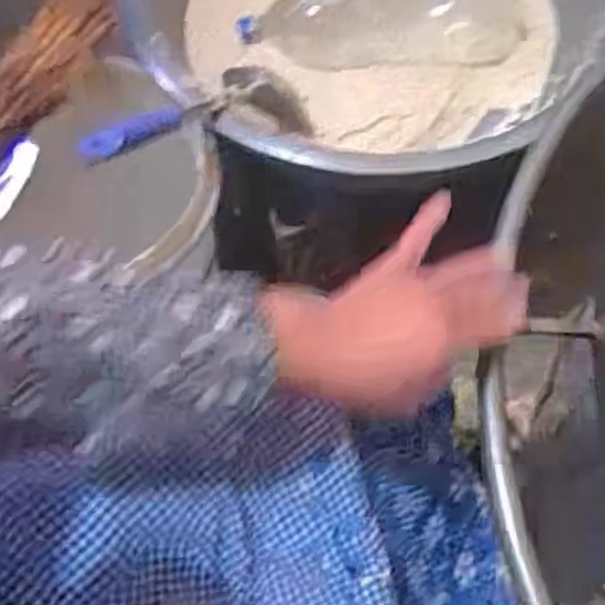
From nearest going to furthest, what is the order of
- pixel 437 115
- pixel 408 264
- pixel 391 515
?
1. pixel 408 264
2. pixel 391 515
3. pixel 437 115

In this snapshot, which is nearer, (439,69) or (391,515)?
(391,515)

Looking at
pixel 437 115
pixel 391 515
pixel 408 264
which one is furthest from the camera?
pixel 437 115

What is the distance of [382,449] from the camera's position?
0.59 metres

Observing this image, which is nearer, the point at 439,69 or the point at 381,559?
the point at 381,559

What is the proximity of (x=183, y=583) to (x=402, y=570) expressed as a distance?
17.4 cm

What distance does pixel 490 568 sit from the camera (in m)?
0.68

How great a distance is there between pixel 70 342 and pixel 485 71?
2.363 ft

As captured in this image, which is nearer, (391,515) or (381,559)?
(381,559)

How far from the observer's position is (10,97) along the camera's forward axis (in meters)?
0.81

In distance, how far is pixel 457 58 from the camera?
3.186ft

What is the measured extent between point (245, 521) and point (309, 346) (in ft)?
0.49

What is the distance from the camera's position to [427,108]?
0.92 m

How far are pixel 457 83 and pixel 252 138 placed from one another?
331mm

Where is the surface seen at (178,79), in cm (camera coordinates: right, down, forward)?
(-12.1, -22.0, 82.7)

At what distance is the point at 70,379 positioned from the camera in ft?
1.35

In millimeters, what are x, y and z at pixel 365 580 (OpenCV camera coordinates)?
(42, 183, 526)

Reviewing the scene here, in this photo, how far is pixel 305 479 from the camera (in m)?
0.54

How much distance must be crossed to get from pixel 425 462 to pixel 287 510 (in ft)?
0.48

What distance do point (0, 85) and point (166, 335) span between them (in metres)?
0.50

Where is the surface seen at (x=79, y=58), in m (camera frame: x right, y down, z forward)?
(-0.216, -0.238, 0.825)

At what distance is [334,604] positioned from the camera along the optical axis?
524 mm

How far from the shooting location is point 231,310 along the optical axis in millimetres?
439
